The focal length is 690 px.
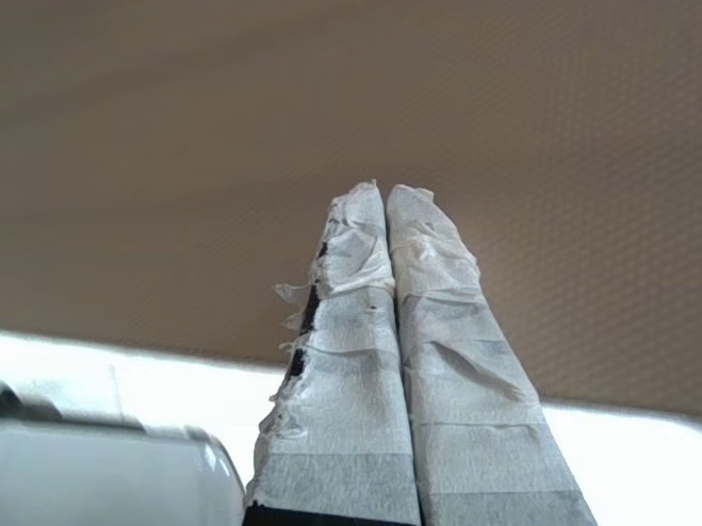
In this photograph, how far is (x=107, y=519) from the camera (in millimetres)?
584

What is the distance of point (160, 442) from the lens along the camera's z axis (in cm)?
64.0

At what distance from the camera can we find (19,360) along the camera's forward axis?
0.794 m

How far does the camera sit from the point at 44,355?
81.7 centimetres

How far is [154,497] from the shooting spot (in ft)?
2.040

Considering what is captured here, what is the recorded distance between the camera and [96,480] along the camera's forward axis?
1.900 ft

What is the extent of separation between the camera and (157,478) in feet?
2.054
